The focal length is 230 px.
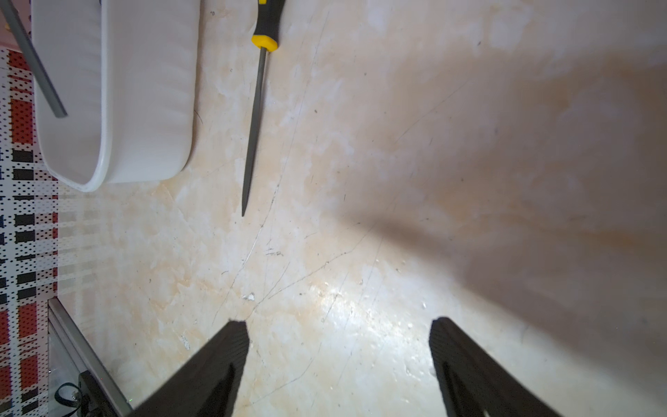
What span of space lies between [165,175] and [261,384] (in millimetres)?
185

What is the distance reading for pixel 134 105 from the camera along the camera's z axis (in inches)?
6.42

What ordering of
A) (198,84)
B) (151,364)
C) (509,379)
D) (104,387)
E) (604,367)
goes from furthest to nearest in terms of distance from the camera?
(104,387) → (151,364) → (198,84) → (604,367) → (509,379)

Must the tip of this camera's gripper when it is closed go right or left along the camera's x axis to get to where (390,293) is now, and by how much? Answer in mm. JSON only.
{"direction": "right", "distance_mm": 31}

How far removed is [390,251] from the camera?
0.132 meters

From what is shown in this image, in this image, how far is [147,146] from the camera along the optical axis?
17.6cm

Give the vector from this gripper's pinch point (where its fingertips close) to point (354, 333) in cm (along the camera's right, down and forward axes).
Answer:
(1.1, 2.3, 5.0)

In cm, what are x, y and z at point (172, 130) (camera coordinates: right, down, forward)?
(-13.3, -5.7, 19.0)

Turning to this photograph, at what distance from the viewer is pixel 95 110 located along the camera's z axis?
0.246m

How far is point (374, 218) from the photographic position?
0.135 metres

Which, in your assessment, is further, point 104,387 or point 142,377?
point 104,387

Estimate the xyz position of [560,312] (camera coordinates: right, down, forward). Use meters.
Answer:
(0.095, 0.042, 0.098)

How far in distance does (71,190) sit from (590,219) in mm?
608

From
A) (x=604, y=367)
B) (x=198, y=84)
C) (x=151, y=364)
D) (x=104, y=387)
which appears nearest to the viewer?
(x=604, y=367)

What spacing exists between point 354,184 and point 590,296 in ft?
0.367

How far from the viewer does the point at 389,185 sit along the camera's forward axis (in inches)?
5.12

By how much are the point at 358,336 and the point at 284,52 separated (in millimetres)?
180

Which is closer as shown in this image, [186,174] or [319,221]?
[319,221]

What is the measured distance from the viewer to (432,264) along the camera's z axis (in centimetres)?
12.2

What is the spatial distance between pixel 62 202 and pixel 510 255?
2.096 feet

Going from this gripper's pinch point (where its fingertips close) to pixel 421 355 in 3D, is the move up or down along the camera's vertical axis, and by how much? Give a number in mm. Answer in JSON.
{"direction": "down", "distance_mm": 25}

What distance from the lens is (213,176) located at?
203 mm

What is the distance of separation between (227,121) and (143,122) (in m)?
0.056

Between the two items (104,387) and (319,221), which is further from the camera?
(104,387)

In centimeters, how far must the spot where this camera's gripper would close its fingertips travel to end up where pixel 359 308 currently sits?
5.0

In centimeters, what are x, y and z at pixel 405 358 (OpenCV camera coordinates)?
(3.9, 8.0, 13.1)

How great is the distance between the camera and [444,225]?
0.118 metres
